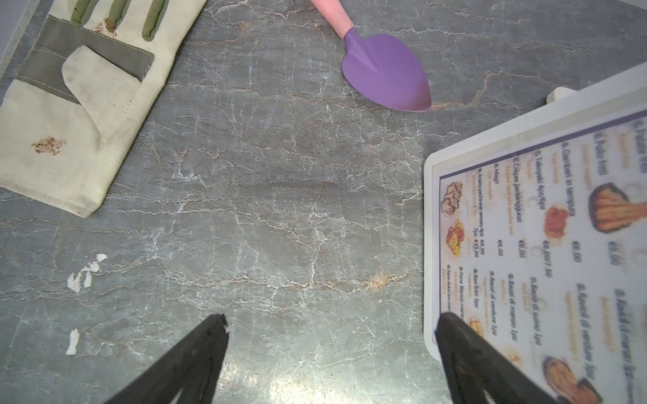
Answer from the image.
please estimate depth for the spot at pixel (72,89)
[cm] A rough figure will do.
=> 22 cm
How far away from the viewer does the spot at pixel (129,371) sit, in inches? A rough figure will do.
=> 8 in
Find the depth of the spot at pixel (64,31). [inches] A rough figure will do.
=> 9 in
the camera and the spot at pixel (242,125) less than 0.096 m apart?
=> no
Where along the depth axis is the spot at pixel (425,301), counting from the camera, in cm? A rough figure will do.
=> 21 cm
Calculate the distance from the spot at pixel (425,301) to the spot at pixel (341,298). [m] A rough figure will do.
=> 0.08 m
